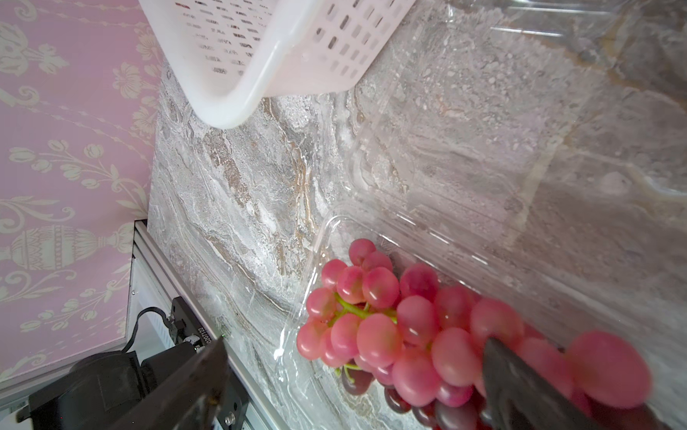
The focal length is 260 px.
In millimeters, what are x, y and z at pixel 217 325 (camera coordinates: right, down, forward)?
(-169, 138, 358)

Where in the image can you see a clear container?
[328, 240]

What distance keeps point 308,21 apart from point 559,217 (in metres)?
0.15

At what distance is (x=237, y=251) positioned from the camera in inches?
12.45

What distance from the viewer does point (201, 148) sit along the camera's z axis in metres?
0.35

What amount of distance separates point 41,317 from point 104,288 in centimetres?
8.8

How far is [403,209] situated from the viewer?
184 millimetres

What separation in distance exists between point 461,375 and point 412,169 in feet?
0.39

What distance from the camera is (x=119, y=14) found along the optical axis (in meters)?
0.39

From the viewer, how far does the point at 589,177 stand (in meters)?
0.12

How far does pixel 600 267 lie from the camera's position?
12.5 cm

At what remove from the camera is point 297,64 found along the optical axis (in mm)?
125

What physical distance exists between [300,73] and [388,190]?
94 millimetres

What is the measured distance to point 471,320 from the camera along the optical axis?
0.325ft

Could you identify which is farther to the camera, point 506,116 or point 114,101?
point 114,101

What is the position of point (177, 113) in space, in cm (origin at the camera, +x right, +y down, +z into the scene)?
(-24.2, -14.0, 38.2)

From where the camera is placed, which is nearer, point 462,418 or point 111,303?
point 462,418

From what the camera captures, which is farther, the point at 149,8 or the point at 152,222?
the point at 152,222
